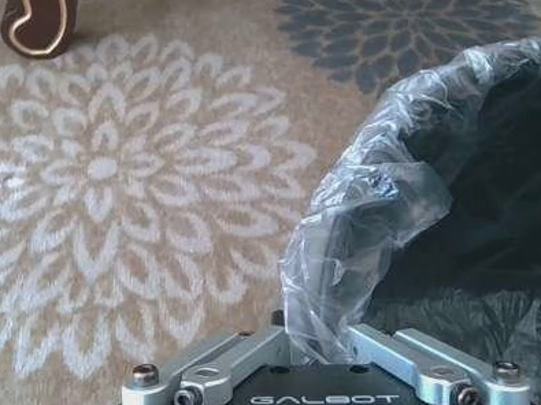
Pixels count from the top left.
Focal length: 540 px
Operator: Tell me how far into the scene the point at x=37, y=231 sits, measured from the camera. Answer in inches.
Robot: 20.7 inches
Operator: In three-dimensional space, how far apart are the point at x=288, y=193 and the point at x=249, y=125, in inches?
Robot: 4.1 inches
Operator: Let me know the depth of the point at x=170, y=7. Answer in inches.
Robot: 29.3 inches
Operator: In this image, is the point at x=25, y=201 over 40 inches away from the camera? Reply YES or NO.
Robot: NO
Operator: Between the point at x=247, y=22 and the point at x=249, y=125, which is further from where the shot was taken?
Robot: The point at x=247, y=22
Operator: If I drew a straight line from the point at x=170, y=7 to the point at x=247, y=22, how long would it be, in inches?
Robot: 4.3 inches
